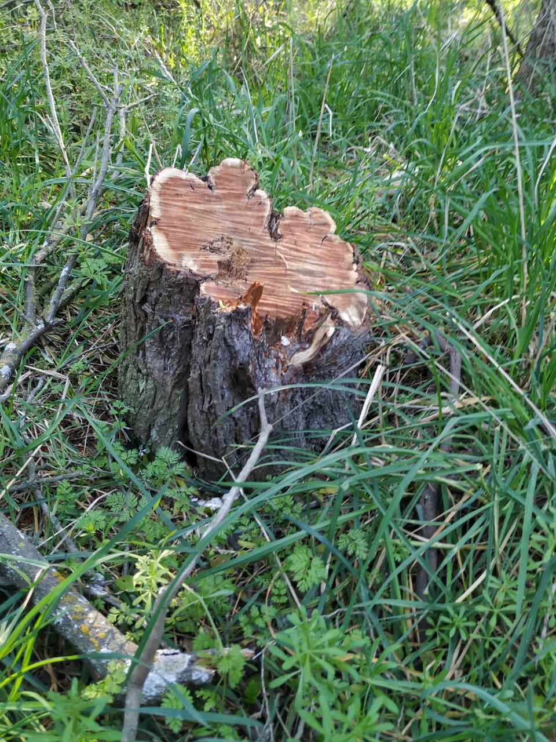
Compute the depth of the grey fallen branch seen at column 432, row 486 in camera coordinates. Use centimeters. 102.8 cm
